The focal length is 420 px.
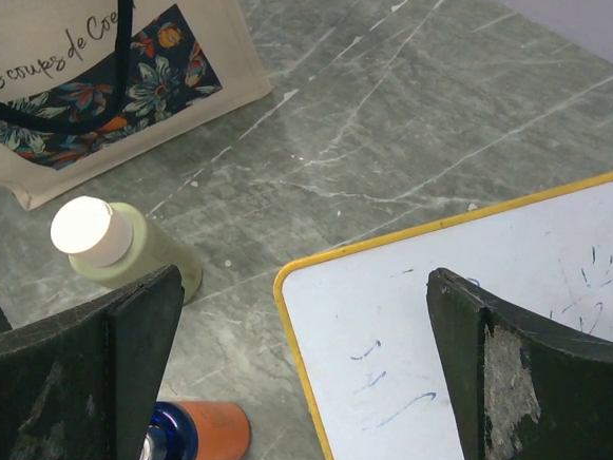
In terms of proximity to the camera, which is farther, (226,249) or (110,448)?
(226,249)

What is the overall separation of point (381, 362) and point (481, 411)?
0.679 feet

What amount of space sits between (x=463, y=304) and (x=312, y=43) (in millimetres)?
516

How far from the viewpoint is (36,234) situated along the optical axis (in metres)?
0.509

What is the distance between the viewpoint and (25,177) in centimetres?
48.9

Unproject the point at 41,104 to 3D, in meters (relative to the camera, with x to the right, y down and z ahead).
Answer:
(-0.252, -0.119, 0.398)

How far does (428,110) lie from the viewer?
19.06 inches

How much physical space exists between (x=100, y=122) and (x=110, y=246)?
16.2 centimetres

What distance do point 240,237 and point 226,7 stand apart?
0.781 feet

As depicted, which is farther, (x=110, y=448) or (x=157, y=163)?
(x=157, y=163)

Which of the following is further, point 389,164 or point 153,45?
point 389,164

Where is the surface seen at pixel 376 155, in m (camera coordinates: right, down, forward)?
(0.080, -0.085, 0.473)

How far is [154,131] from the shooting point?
0.522 m

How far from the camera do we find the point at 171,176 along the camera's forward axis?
0.507 meters

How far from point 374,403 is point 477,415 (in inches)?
8.65

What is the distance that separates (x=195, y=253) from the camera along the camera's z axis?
0.463 m

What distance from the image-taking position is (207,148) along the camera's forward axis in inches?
20.27

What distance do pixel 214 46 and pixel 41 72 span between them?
0.556 feet

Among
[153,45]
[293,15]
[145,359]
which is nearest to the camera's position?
[145,359]

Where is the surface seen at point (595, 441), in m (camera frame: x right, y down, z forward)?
(0.046, 0.034, 0.064)

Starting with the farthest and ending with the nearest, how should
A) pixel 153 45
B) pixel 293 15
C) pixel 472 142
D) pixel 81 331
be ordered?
pixel 293 15
pixel 472 142
pixel 153 45
pixel 81 331

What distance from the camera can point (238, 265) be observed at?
450 millimetres

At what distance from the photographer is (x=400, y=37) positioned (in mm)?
532
